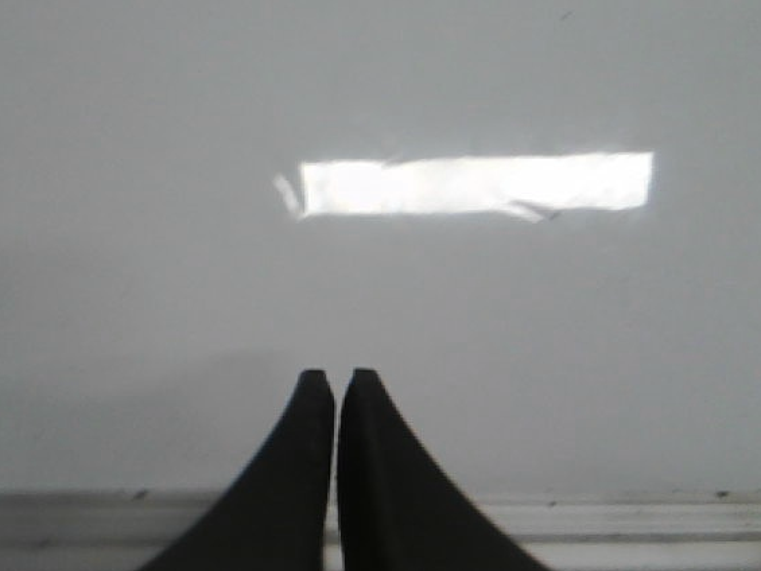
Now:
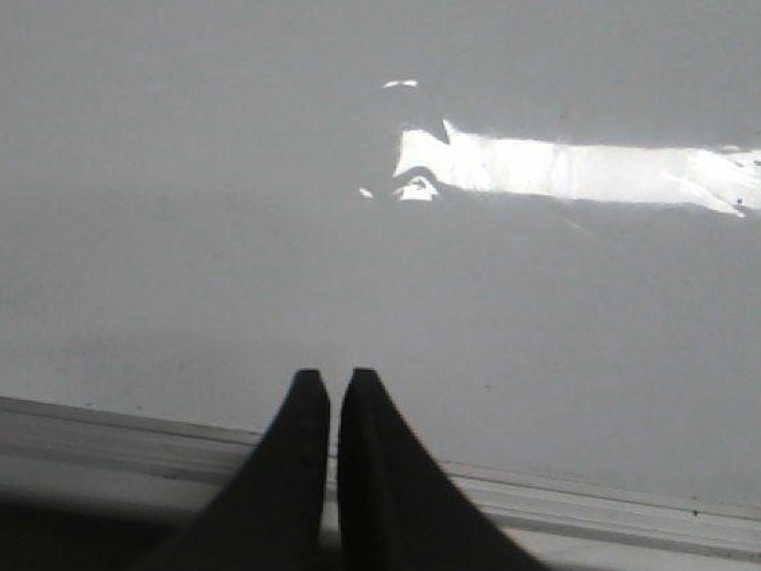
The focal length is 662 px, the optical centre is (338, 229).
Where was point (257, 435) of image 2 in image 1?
[120, 500]
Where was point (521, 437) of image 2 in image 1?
hidden
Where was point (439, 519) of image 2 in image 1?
on the gripper
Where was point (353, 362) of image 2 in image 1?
[215, 411]
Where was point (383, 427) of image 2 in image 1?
on the gripper
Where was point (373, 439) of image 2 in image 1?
on the gripper
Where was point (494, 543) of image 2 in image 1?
on the gripper
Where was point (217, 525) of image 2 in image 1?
on the gripper
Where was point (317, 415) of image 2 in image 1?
on the gripper
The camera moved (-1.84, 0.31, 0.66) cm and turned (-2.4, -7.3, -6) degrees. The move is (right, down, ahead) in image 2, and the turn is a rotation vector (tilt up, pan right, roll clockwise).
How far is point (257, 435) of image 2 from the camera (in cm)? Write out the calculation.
Same point in image 1: (120, 500)
Lens distortion: small
With the camera's turn undone = (120, 500) rotated by (2.4, 7.3, 6) degrees = (189, 441)
Parallax in x = 189 - 257 = -68 px
Pixels from centre = 189 - 338 = -149 px
Depth = (focal length * move right - pixels from centre * move ahead) / parallax = (662 * (-1.84) - (-149) * 0.66) / (-68) = (-1218.08 - (-98.34)) / (-68) = -1119.74 / (-68) = 16.5 cm
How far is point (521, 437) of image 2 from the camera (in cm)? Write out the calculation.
Same point in image 1: hidden, so can't triangulate
Depth by eye: about 16.8 cm
